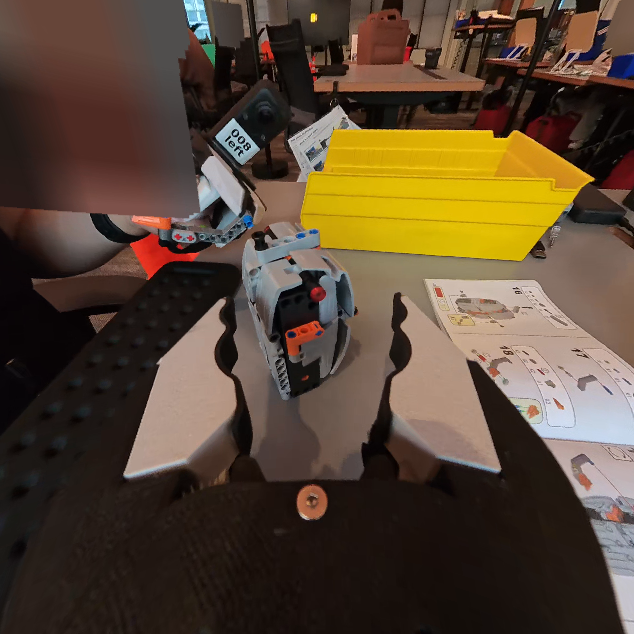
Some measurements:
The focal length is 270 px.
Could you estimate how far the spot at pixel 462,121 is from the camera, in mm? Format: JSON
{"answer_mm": 4088}
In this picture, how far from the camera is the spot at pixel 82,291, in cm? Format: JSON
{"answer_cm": 45.9}
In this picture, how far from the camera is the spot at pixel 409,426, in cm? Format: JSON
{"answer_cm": 6.8}
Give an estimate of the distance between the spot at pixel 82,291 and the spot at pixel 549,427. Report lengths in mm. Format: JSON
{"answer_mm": 640}
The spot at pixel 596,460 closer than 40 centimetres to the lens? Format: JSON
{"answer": true}
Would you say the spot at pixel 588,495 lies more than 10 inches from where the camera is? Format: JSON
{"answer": false}
